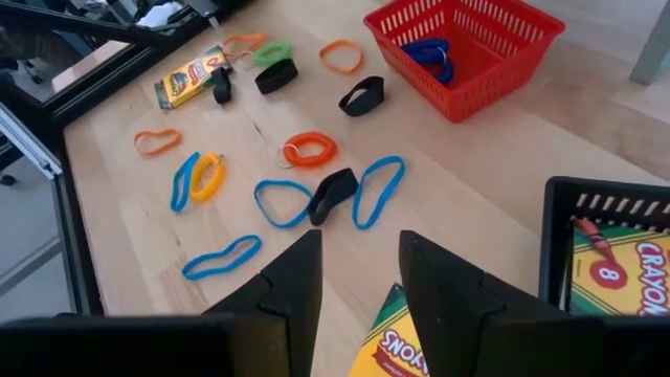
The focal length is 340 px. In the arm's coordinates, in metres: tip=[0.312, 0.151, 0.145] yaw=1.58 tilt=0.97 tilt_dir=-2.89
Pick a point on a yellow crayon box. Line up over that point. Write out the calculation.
Yellow crayon box: at (393, 340)
Spot straight below the gripper: (421, 330)
Error right in the image: about -0.018 m
Error up in the image: about -0.008 m
Image right, in the arm's axes = (cos(yaw), sin(yaw)) = (cos(1.58), sin(1.58)) = (-0.009, 1.000)
Image up, in the arm's axes = (-sin(yaw), cos(yaw)) = (-1.000, -0.009)
Move = error right * image right + error up * image up = -0.018 * (-0.009, 1.000) + (-0.008) * (-1.000, -0.009) = (0.008, -0.018) m
Target = tip + move = (0.312, 0.151) + (0.008, -0.018) = (0.320, 0.133) m
Length of the move = sqrt(0.008^2 + (-0.018)^2) = 0.01970 m
Already lined up (within 0.02 m)? 0.01970 < 0.02, so yes
